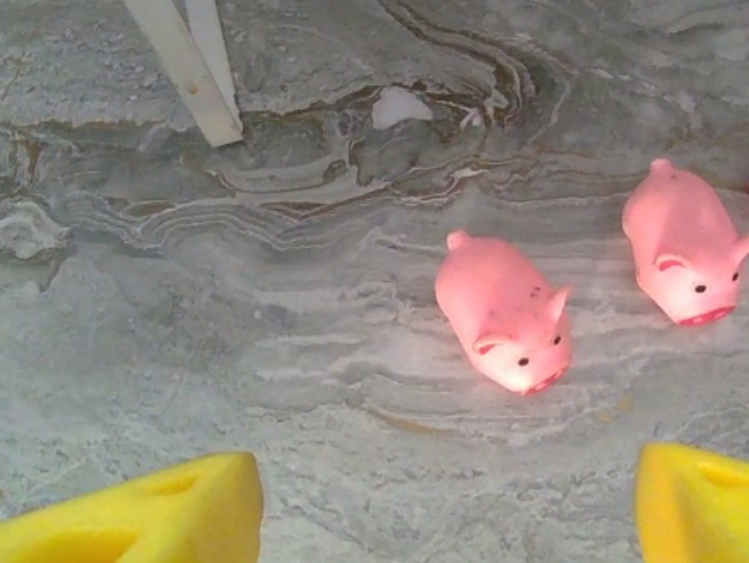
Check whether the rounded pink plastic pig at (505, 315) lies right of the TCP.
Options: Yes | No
Yes
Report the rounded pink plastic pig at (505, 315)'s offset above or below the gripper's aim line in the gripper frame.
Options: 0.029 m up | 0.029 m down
0.029 m down
